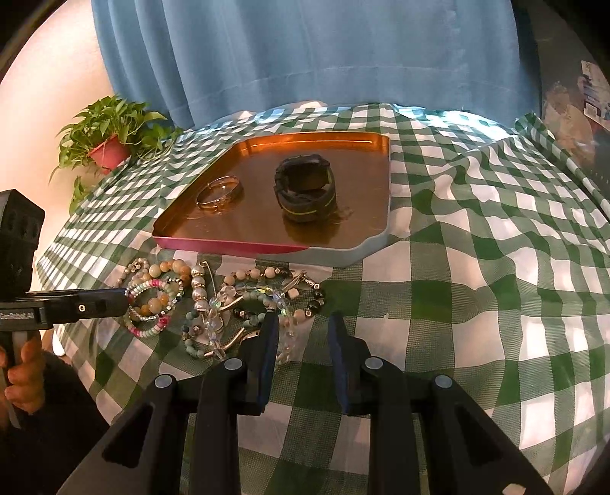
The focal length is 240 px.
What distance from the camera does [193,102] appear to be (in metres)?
0.515

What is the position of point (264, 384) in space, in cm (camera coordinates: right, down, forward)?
(-1.4, 4.3, 7.2)

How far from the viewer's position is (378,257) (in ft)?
0.495

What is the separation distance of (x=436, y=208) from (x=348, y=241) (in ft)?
0.301

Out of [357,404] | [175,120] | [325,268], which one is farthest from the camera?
[175,120]

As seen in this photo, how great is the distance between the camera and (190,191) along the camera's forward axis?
0.279 metres

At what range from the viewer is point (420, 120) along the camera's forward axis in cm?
36.7

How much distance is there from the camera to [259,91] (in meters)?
0.475

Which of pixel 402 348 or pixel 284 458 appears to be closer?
pixel 284 458

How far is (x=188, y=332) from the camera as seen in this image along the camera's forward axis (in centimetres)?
14.0

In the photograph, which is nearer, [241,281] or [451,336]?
[451,336]

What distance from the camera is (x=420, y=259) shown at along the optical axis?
5.60 inches

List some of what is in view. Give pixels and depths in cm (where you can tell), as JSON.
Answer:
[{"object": "clear bead bracelet", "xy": [214, 324]}, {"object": "blue curtain", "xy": [305, 57], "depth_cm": 41.1}, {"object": "potted plant", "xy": [111, 147]}, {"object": "gold bangle", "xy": [220, 194]}, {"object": "pink-rimmed tray", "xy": [229, 244], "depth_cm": 17.9}]

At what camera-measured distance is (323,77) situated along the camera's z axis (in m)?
0.403

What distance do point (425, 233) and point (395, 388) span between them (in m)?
0.129

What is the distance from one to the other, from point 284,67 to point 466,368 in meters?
0.654

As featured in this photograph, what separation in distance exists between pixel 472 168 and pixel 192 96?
69.8 cm

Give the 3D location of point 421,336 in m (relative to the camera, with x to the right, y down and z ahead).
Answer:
(0.064, 0.042, 0.112)
